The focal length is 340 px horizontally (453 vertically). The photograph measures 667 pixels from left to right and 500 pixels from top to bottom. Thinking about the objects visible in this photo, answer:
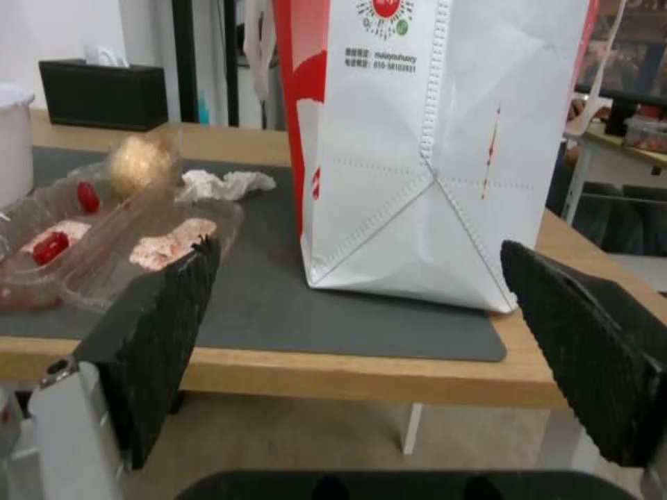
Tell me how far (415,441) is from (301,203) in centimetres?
103.1

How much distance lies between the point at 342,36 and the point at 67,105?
0.771m

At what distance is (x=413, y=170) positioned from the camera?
0.919ft

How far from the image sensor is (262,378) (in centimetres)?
25.5

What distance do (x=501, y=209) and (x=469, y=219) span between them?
0.085 feet

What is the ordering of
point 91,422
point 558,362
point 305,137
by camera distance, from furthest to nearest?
point 305,137, point 558,362, point 91,422

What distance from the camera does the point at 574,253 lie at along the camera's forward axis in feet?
1.383

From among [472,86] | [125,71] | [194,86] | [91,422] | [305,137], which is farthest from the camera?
[194,86]

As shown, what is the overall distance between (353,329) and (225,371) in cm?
10.6

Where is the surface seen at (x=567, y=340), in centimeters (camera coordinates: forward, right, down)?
(8.9, 6.2, 1.8)

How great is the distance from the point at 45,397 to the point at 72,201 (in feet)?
1.423

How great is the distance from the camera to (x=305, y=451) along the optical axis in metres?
1.089

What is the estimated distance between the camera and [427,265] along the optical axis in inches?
11.77

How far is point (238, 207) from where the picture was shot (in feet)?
1.437

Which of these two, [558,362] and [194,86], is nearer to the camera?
[558,362]

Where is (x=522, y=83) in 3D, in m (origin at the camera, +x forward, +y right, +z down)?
(0.253, 0.142, -0.094)

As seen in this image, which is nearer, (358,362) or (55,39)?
(358,362)

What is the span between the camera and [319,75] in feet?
0.914

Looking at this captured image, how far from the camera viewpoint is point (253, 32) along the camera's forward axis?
0.354 meters

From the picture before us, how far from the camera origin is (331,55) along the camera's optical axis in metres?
0.271

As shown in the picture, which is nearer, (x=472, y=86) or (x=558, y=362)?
(x=558, y=362)

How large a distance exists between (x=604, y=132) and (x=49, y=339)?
153.5 centimetres

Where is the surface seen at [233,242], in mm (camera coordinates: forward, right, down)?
(389, -117, -6)
